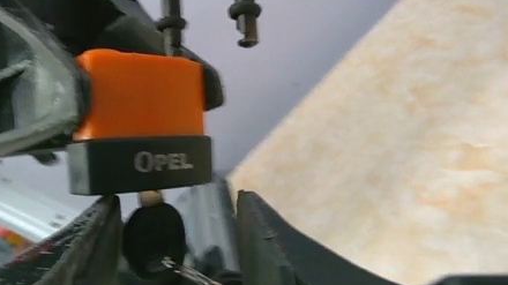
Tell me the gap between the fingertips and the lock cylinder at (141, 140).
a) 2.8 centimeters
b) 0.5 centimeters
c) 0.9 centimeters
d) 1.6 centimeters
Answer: a
